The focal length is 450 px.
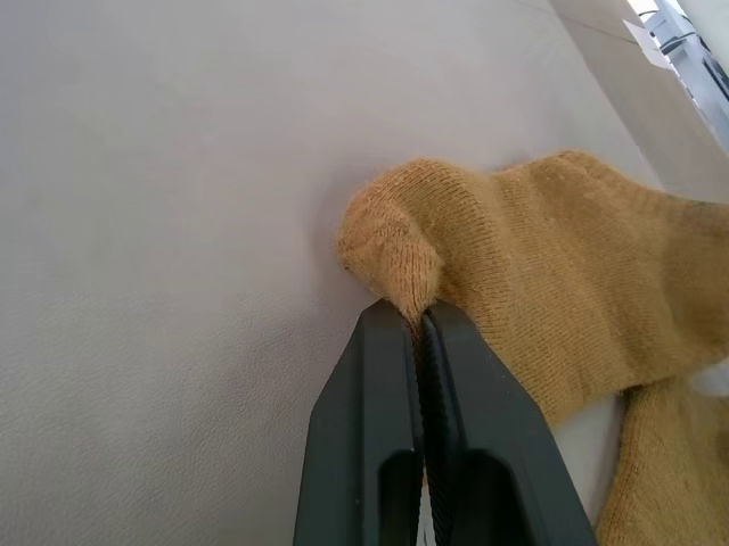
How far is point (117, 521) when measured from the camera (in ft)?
0.230

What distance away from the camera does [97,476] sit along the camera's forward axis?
71 mm

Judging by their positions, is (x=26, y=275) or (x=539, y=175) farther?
(x=539, y=175)

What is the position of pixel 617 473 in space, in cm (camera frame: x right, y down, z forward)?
(7.7, 6.0, 13.4)

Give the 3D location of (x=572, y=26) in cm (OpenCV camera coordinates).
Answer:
(15.6, -18.6, 32.7)

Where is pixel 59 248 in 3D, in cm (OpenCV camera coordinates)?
(-5.5, -0.5, 8.1)

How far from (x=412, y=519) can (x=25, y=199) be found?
0.283 ft

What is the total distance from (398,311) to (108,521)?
0.194ft

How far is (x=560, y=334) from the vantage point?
12.1cm

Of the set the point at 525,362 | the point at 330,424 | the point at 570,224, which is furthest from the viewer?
the point at 570,224

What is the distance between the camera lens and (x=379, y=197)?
0.349ft

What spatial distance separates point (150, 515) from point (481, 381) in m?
0.058

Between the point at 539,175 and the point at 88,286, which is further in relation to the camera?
the point at 539,175

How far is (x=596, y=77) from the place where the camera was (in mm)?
311

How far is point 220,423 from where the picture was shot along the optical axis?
0.270ft

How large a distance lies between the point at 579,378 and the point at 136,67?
0.455 ft

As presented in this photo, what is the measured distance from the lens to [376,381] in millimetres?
68

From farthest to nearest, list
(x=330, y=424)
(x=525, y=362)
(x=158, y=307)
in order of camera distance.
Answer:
(x=525, y=362) → (x=158, y=307) → (x=330, y=424)

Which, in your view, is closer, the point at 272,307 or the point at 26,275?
the point at 26,275

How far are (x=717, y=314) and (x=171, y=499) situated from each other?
0.582 feet

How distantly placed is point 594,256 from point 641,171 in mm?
181

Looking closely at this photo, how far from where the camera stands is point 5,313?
0.239 ft

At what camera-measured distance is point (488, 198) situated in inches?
4.74
